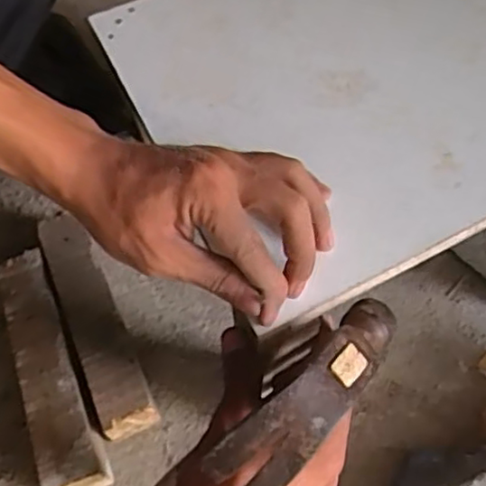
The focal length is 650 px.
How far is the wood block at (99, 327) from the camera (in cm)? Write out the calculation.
Endpoints: (53, 216), (134, 433)
Physical size ≈ 19.3 cm
Apparent size = √((134 − 53)² + (433 − 216)²) = 232 px
Distance = focal length × physical size / apparent size = 650 × 19.3 / 232 = 54.1 cm
